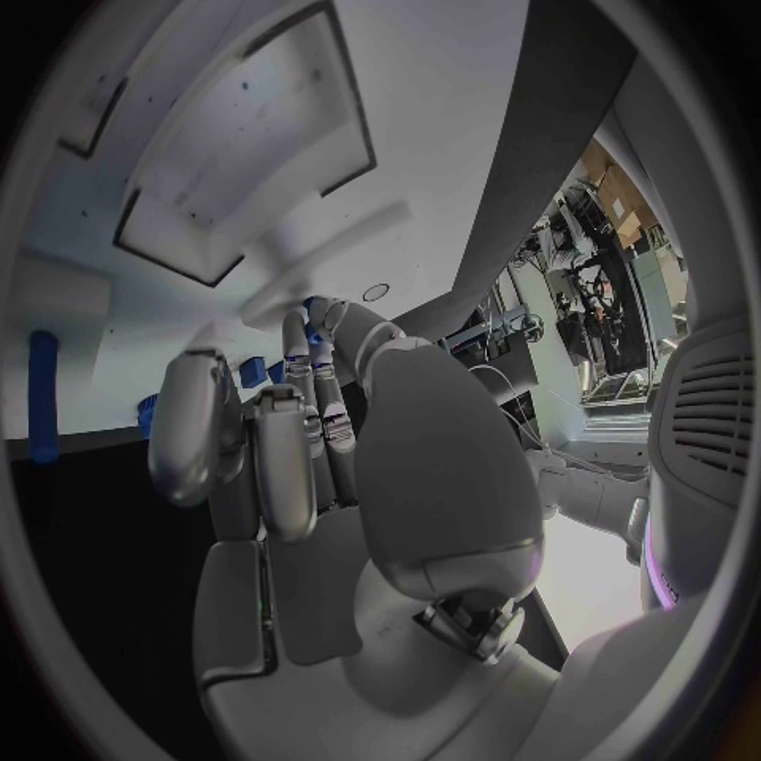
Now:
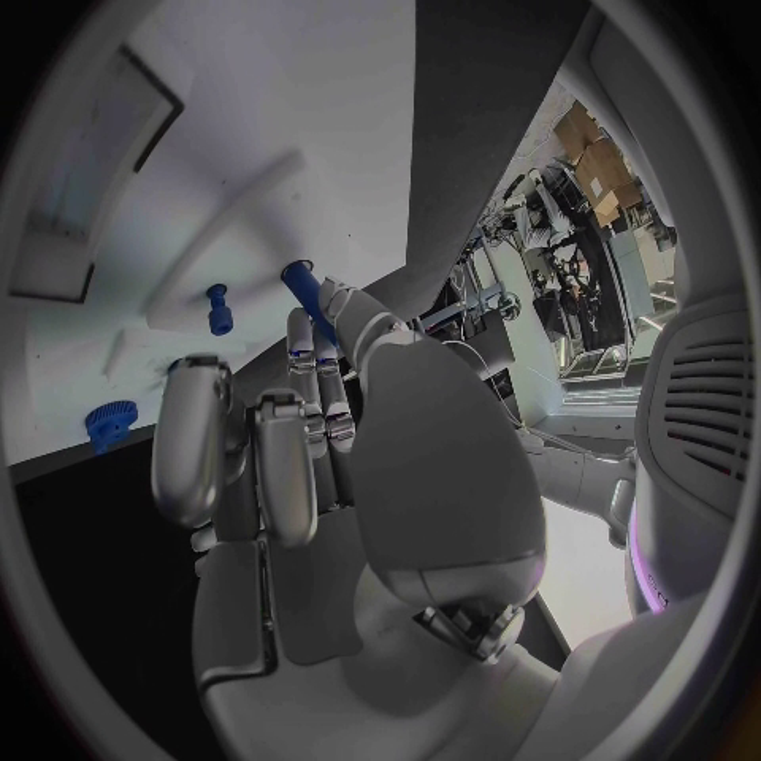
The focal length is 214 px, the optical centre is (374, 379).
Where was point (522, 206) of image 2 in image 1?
[546, 228]
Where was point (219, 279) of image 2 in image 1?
[317, 293]
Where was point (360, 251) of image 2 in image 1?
[421, 279]
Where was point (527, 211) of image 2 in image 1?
[550, 232]
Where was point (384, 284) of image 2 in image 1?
[427, 308]
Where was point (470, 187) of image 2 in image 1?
[512, 230]
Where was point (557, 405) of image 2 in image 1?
[579, 430]
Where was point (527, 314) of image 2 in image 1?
[550, 337]
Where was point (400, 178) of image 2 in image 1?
[464, 226]
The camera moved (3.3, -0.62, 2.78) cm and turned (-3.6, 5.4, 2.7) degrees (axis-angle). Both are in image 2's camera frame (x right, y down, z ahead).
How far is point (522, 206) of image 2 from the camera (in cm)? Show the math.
Match in image 1: (546, 228)
Lens distortion: too large to triangulate
Depth ≈ 185.1 cm
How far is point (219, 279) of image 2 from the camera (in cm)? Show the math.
Match in image 1: (317, 293)
Lens distortion: too large to triangulate
Depth ≈ 9.1 cm
